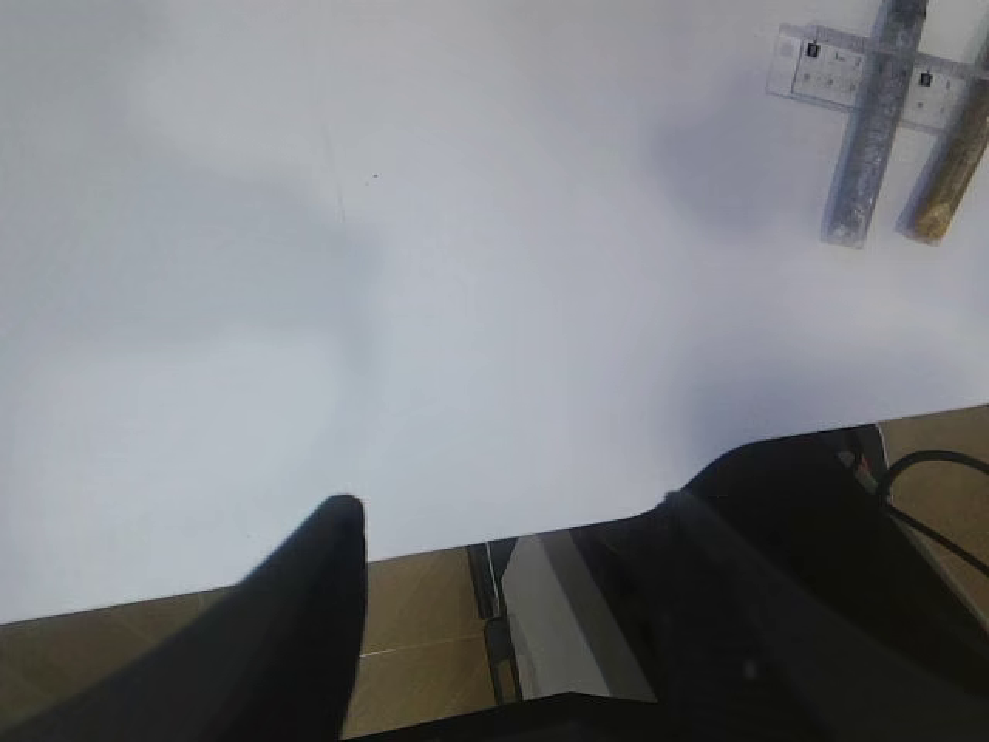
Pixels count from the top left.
Query: Seen from the camera, would moving leftward make the gripper's sideways miss of the gold pen at (948, 172) worse?
Result: yes
Query: If someone said the camera shows the ruler at (819, 67) on the gripper's left, would you agree or disagree?
Result: disagree
Query: Coming at the ruler at (819, 67) from the side opposite the gripper: is that from the right or left in the image?
Result: right
